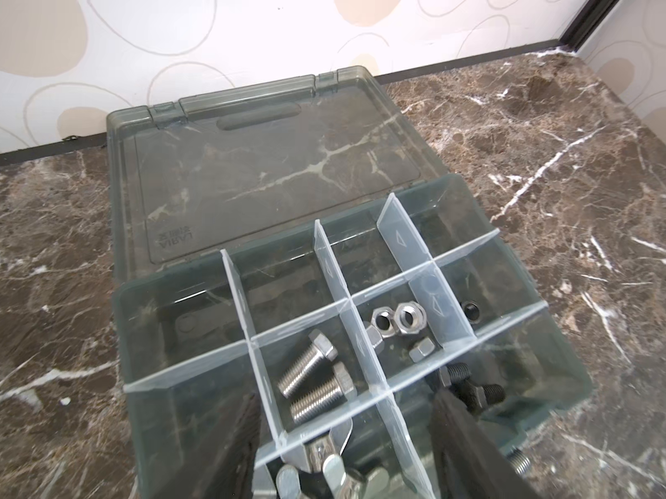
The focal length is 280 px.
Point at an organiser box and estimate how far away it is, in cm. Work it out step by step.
Pixel: (568, 367)
Opposite edges: (115, 292), (533, 280)
Size in the image = sqrt((533 - 115)**2 + (292 - 280)**2) = 418 px
True size ~ 31.9 cm
Depth = focal length * true size / size in the image = 280 * 31.9 / 418 = 21.4 cm
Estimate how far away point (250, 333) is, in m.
0.20
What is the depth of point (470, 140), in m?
0.36
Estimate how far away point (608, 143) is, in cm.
39.4
